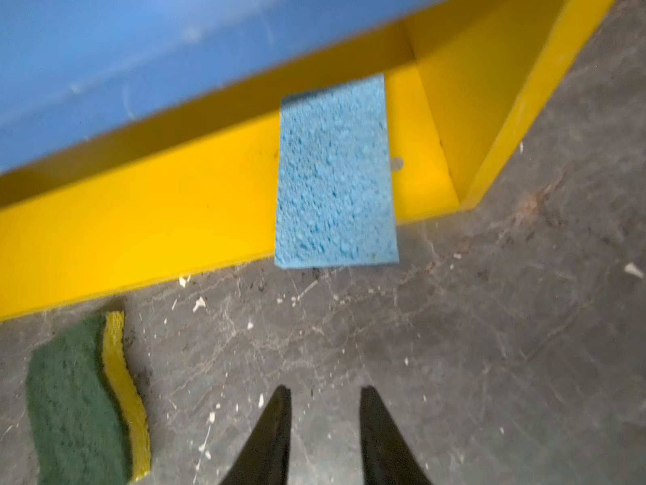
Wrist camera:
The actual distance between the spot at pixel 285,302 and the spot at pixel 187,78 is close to 15cm.
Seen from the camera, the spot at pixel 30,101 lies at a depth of 7cm.
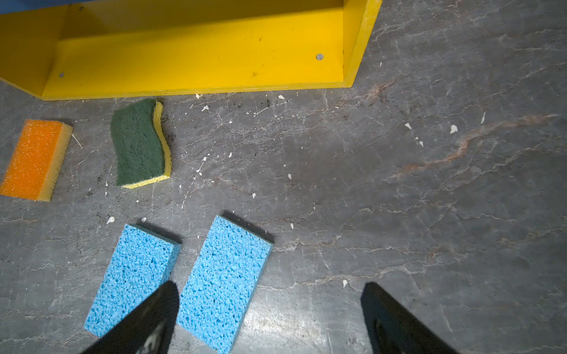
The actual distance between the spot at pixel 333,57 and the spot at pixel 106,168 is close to 36cm.
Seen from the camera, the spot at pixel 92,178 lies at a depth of 30cm.
